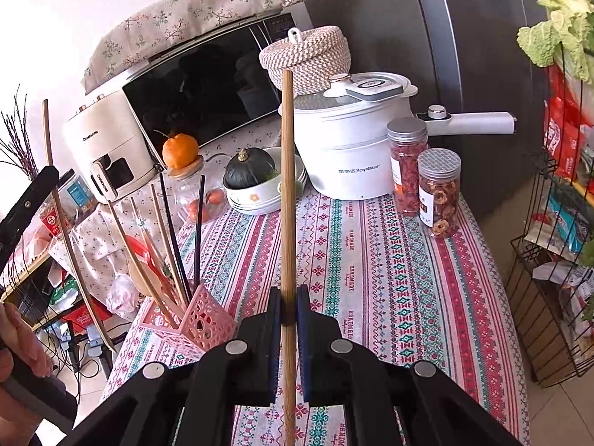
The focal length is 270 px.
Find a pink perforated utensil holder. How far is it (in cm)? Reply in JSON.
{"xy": [205, 326], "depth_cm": 29.6}
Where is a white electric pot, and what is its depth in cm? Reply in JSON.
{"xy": [340, 138], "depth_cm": 36.8}
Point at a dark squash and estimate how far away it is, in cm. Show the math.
Pixel: (251, 167)
Opposite edges: (225, 171), (274, 163)
Apparent size = √((274 − 225)² + (171 − 163)²) = 50 px
Physical size ≈ 9.6 cm
Depth = focal length × physical size / apparent size = 270 × 9.6 / 50 = 51.8 cm
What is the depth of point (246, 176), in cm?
48.3
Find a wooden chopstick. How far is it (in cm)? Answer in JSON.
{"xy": [287, 218], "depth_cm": 13.9}
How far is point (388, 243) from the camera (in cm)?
37.4
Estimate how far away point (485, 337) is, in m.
0.217
